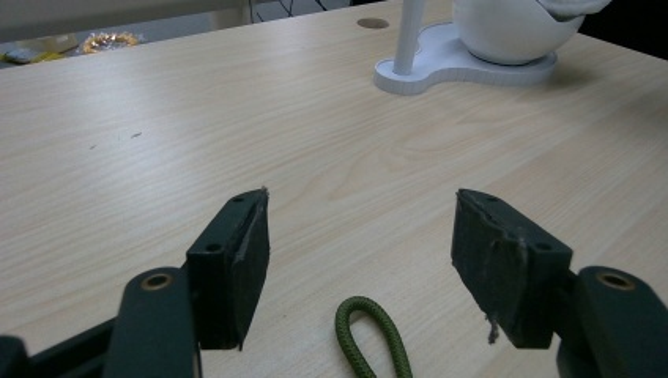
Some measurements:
* **measured depth of the point at (500, 306):** 8 cm
* **camera range to the point at (104, 339):** 6 cm
* **camera range to the point at (608, 257):** 21 cm
* **camera depth of the point at (153, 224):** 21 cm
* **range the point at (541, 51) to the point at (104, 339):** 42 cm
* **the point at (144, 107) z-depth:** 31 cm
* **the point at (358, 142) z-depth:** 28 cm
* **the point at (358, 142) ↔ the point at (144, 107) distance:** 20 cm
